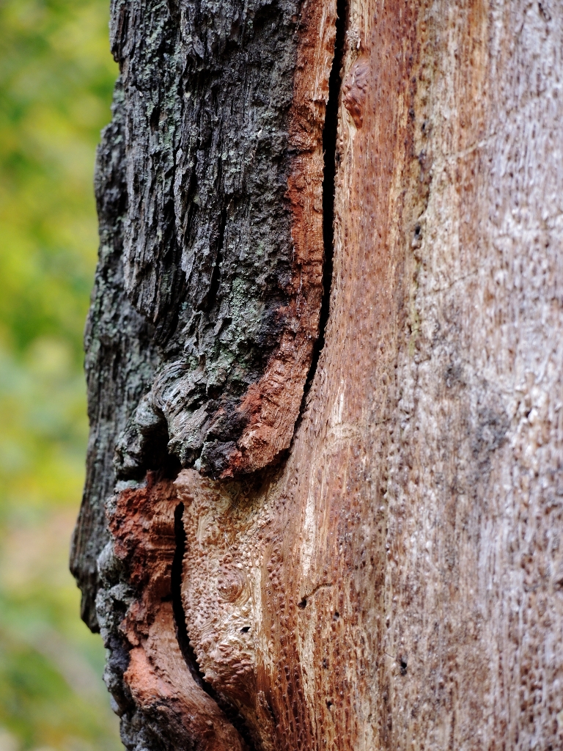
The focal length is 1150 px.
Judging from the image, the knot in wood near <356, 90> is about 2.5 cm long.
Edge to edge, the knot in wood near <356, 90> spans 0.9 cm.
